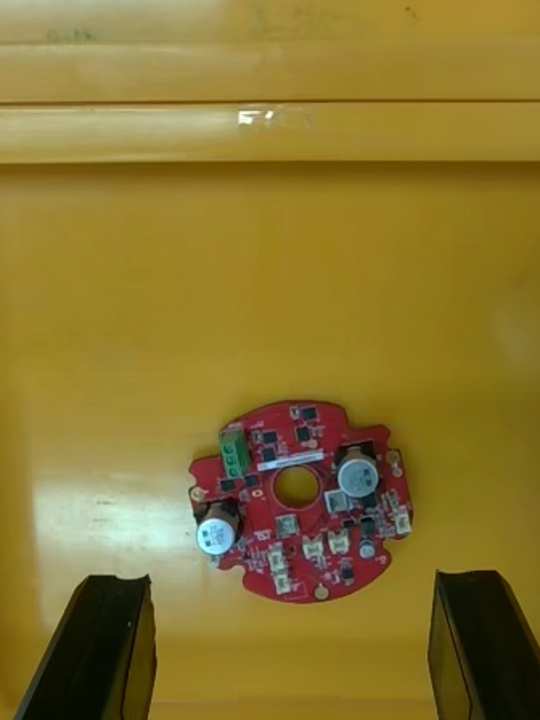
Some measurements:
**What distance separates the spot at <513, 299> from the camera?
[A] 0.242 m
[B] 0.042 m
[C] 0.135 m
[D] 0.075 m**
A

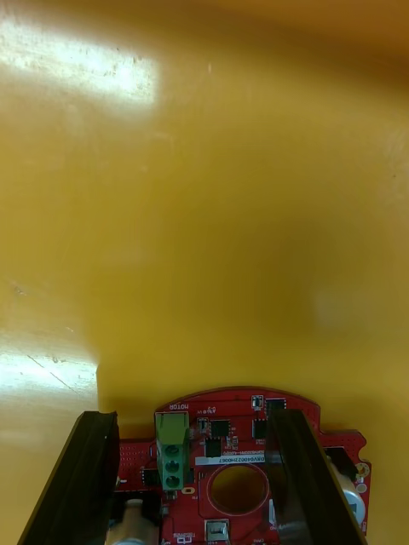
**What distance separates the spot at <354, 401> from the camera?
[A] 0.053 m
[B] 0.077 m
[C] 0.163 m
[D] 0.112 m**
D

